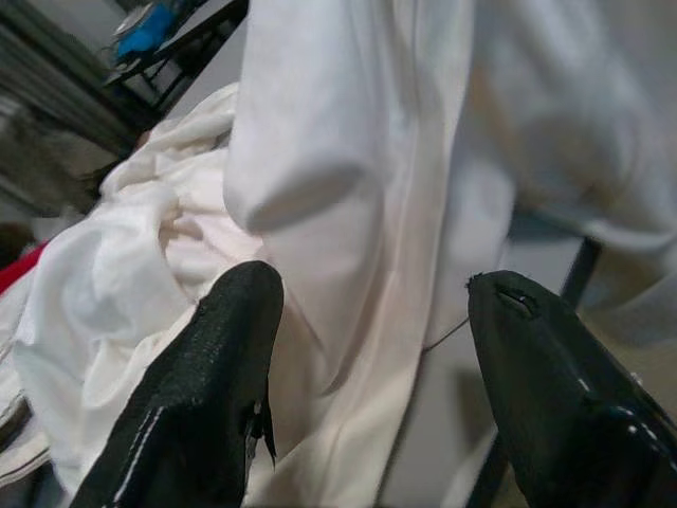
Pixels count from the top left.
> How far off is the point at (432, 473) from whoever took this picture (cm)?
The depth is 12.7 cm.
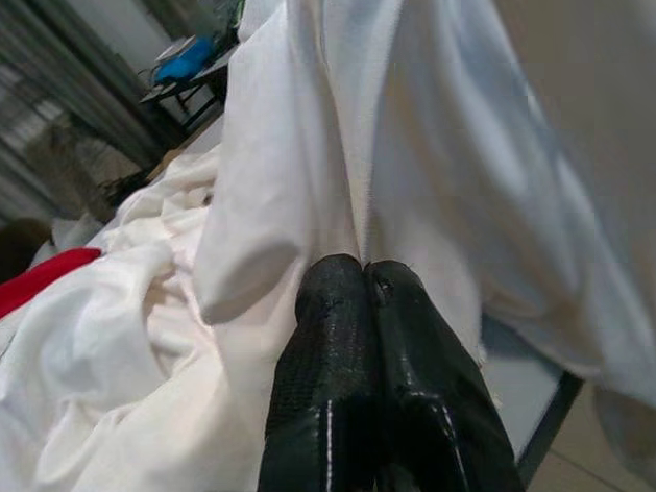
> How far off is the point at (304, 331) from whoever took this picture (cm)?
The depth is 6.9 cm.
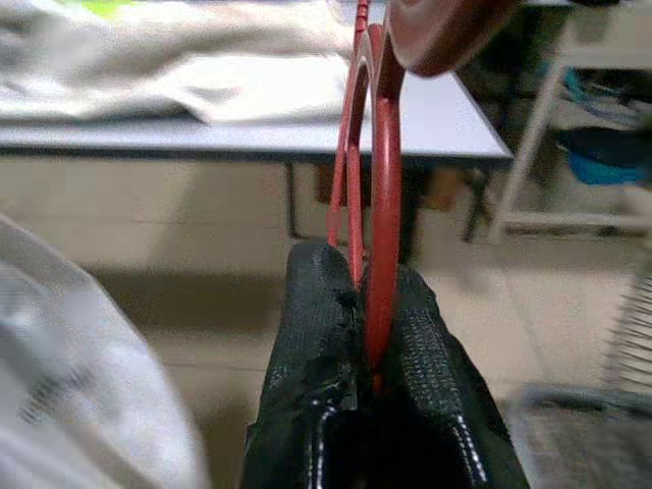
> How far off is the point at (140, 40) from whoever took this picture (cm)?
The depth is 41.2 cm.
